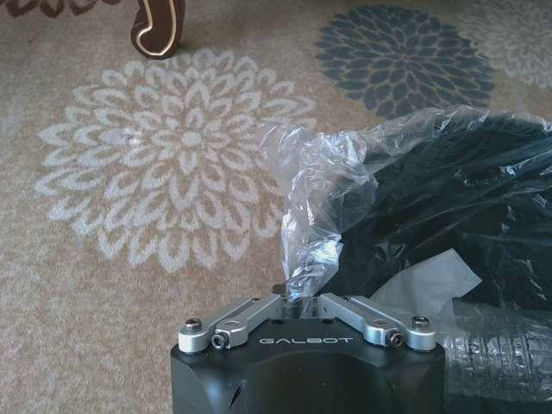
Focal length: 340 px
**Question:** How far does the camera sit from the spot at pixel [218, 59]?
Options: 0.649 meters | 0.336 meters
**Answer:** 0.649 meters

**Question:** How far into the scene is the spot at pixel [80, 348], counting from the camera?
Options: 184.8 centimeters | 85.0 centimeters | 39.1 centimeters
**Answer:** 39.1 centimeters

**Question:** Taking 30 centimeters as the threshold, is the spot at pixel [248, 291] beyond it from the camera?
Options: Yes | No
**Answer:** Yes

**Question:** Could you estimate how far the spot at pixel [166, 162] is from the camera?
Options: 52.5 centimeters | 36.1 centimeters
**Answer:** 52.5 centimeters

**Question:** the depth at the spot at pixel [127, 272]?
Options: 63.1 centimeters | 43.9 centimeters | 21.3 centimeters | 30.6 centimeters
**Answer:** 43.9 centimeters

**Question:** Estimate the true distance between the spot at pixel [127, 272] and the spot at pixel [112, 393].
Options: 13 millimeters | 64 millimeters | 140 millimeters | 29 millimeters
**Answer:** 140 millimeters

